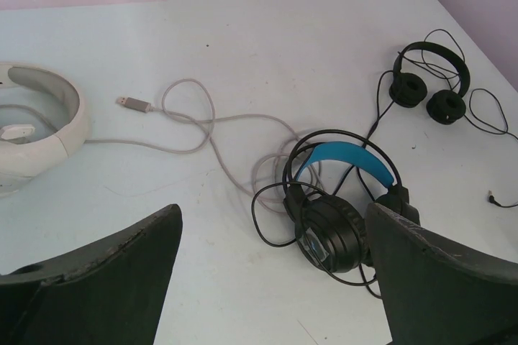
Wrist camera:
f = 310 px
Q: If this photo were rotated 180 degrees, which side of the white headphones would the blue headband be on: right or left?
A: Left
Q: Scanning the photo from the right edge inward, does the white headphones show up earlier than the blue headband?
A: No
